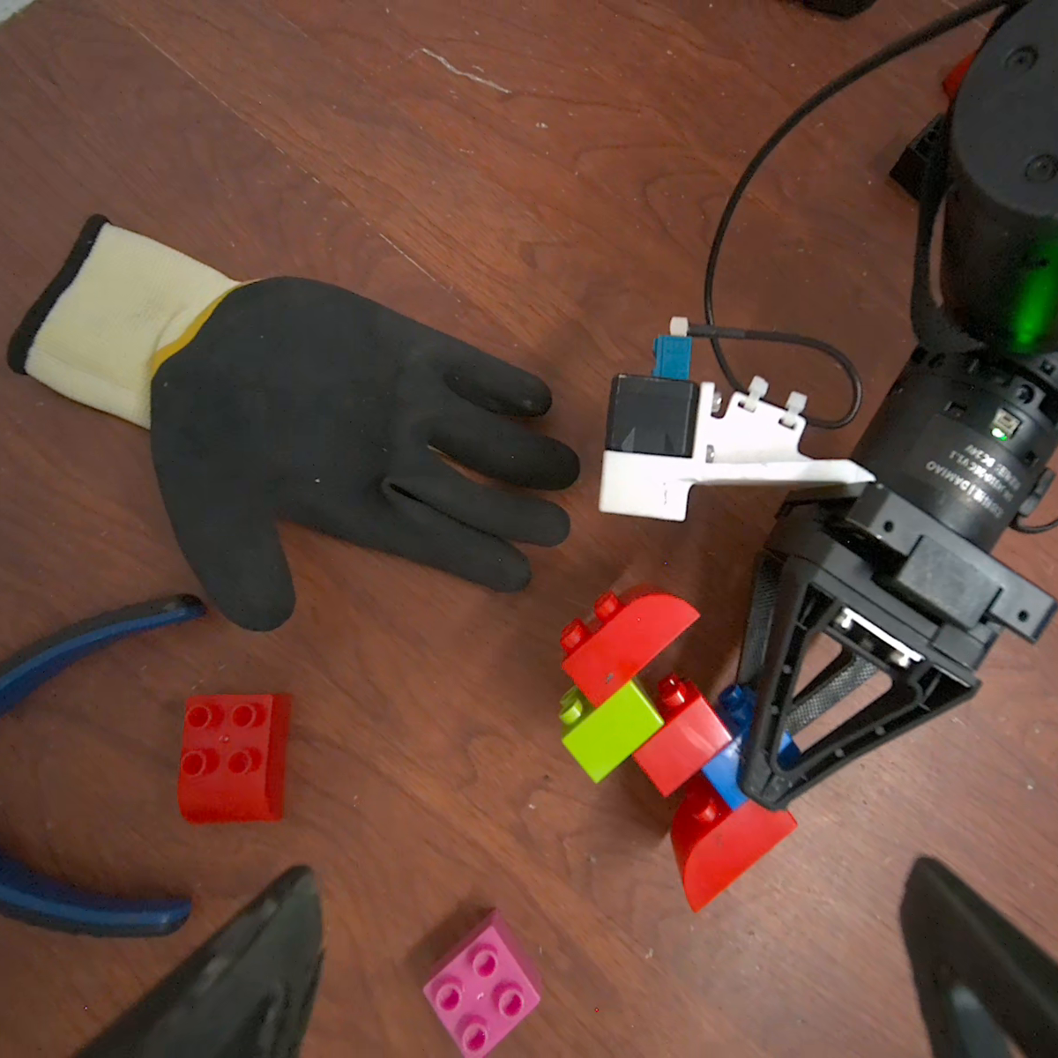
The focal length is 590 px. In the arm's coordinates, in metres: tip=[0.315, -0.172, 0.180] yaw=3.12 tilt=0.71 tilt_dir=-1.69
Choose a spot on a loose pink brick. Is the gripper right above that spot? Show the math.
Loose pink brick: at (483, 994)
Going straight down, the gripper lands at: (593, 776)
Offset right in the image ≈ -0.039 m
Offset up in the image ≈ -0.075 m
Image right, in the arm's axes = (cos(yaw), sin(yaw)) = (cos(3.12), sin(3.12)) = (-1.000, 0.022)
Image up, in the arm's axes = (-sin(yaw), cos(yaw)) = (-0.022, -1.000)
Move = offset right × image right + offset up × image up = -0.039 × (-1.000, 0.022) + (-0.075) × (-0.022, -1.000) = (0.041, 0.074) m
New position = tip + move = (0.315, -0.172) + (0.041, 0.074) = (0.356, -0.098) m
Length of the move = √(0.041² + 0.074²) = 0.085 m
Lined up (within 0.02 m)? 0.085 ≥ 0.02, so no
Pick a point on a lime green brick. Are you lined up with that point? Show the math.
Lime green brick: at (610, 743)
Going straight down, the gripper lands at: (593, 776)
Offset right in the image ≈ 0.006 m
Offset up in the image ≈ 0.010 m
Image right, in the arm's axes = (cos(yaw), sin(yaw)) = (cos(3.12), sin(3.12)) = (-1.000, 0.022)
Image up, in the arm's axes = (-sin(yaw), cos(yaw)) = (-0.022, -1.000)
Move = offset right × image right + offset up × image up = 0.006 × (-1.000, 0.022) + 0.010 × (-0.022, -1.000) = (-0.006, -0.010) m
New position = tip + move = (0.315, -0.172) + (-0.006, -0.010) = (0.309, -0.182) m
Length of the move = √((-0.006)² + (-0.010)²) = 0.012 m
Lined up (within 0.02 m)? 0.012 < 0.02, so yes
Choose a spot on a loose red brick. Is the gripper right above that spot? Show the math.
Loose red brick: at (232, 754)
Going straight down, the gripper lands at: (593, 776)
Offset right in the image ≈ -0.138 m
Offset up in the image ≈ 0.007 m
Image right, in the arm's axes = (cos(yaw), sin(yaw)) = (cos(3.12), sin(3.12)) = (-1.000, 0.022)
Image up, in the arm's axes = (-sin(yaw), cos(yaw)) = (-0.022, -1.000)
Move = offset right × image right + offset up × image up = -0.138 × (-1.000, 0.022) + 0.007 × (-0.022, -1.000) = (0.138, -0.010) m
New position = tip + move = (0.315, -0.172) + (0.138, -0.010) = (0.453, -0.182) m
Length of the move = √(0.138² + (-0.010)²) = 0.138 m
Lined up (within 0.02 m)? 0.138 ≥ 0.02, so no
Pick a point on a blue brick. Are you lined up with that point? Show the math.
Blue brick: at (726, 765)
Going straight down, the gripper lands at: (593, 776)
Offset right in the image ≈ 0.048 m
Offset up in the image ≈ 0.003 m
Image right, in the arm's axes = (cos(yaw), sin(yaw)) = (cos(3.12), sin(3.12)) = (-1.000, 0.022)
Image up, in the arm's axes = (-sin(yaw), cos(yaw)) = (-0.022, -1.000)
Move = offset right × image right + offset up × image up = 0.048 × (-1.000, 0.022) + 0.003 × (-0.022, -1.000) = (-0.048, -0.002) m
New position = tip + move = (0.315, -0.172) + (-0.048, -0.002) = (0.267, -0.174) m
Length of the move = √((-0.048)² + (-0.002)²) = 0.048 m
Lined up (within 0.02 m)? 0.048 ≥ 0.02, so no
